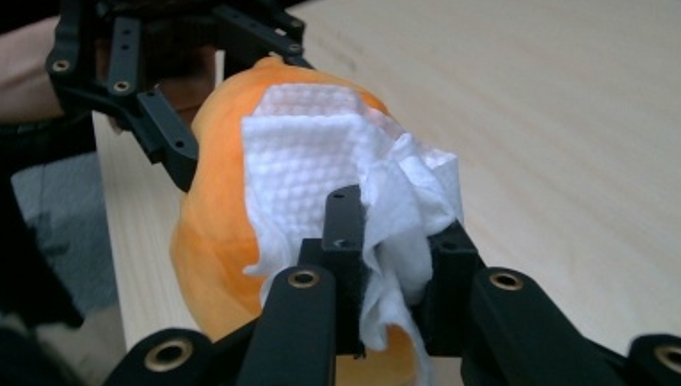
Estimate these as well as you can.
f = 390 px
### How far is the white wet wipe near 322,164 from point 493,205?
189 mm

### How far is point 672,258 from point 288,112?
233 mm

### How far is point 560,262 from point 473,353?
184 mm

